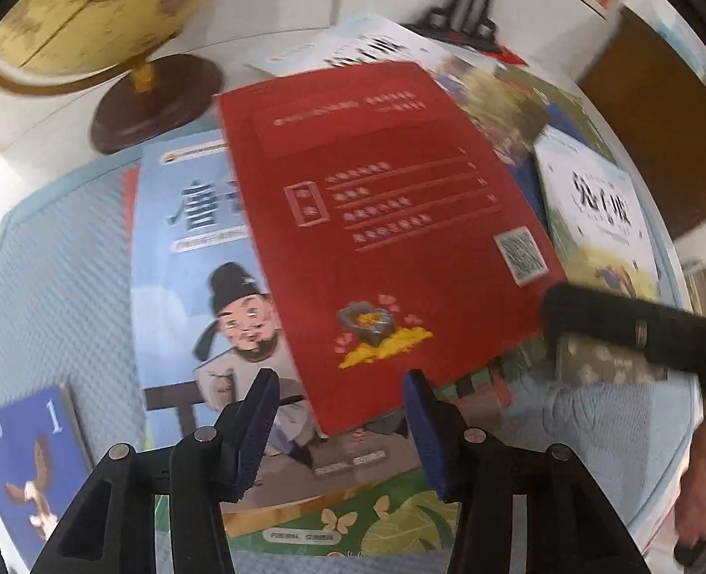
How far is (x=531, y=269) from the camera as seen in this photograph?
0.510ft

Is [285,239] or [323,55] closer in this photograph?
[285,239]

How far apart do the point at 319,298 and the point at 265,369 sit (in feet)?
0.14

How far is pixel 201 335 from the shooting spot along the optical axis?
5.20 inches

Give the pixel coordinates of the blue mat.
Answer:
[59,284]

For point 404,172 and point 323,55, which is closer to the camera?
point 404,172

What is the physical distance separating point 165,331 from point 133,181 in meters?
0.12

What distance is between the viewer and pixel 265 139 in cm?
16.2

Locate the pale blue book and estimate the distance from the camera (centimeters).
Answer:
(193, 284), 13.7 centimeters

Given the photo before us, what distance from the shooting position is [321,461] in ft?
0.41

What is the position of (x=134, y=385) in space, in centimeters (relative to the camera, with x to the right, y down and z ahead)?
(-12.5, 5.6, 13.6)

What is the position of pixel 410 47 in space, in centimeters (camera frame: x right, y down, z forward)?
(5.9, -23.2, 22.5)

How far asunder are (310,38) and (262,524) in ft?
1.42

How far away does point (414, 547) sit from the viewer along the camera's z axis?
0.12 meters

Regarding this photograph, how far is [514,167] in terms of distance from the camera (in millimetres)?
192

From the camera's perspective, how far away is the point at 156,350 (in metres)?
0.13

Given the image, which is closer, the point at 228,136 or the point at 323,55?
the point at 228,136

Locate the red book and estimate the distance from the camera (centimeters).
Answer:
(382, 244), 15.0 centimeters

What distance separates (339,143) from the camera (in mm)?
166

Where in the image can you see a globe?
[94,17]

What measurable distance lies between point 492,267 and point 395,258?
5.5 cm
